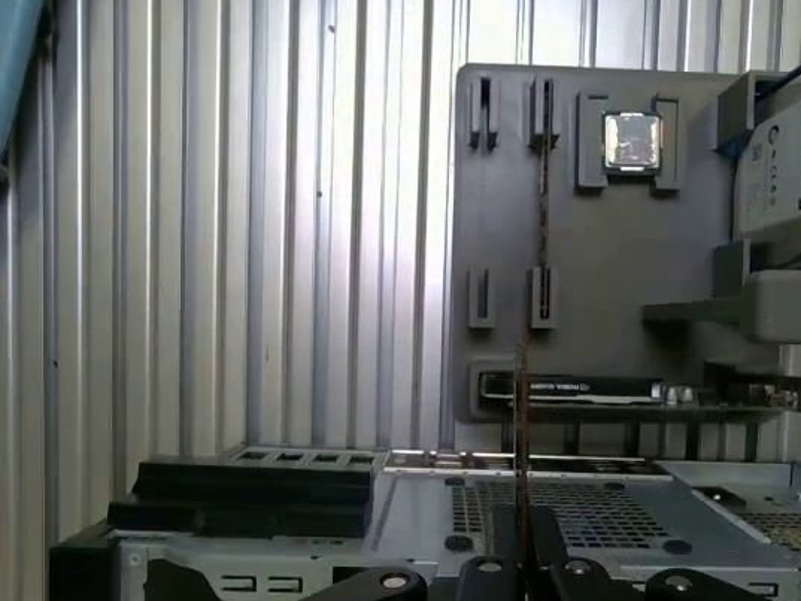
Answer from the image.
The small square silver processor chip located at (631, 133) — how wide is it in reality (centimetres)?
It measures about 3.4 cm.
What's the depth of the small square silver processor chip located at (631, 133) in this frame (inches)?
The small square silver processor chip located at (631, 133) sits about 13.5 in away.
